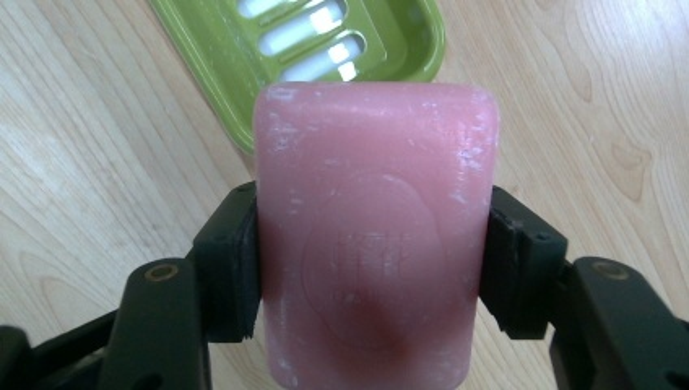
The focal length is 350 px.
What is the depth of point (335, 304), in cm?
7.7
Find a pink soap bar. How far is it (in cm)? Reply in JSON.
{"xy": [376, 150], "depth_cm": 7.0}
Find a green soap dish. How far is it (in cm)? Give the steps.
Position in the image: (252, 44)
Opposite edges: (195, 77), (433, 77)
Apparent size = 433 - 195 = 238 px
Actual size ≈ 8.8 cm
Distance = focal length × actual size / apparent size = 350 × 8.8 / 238 = 12.9 cm
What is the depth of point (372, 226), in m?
0.073
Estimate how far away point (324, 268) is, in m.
0.076
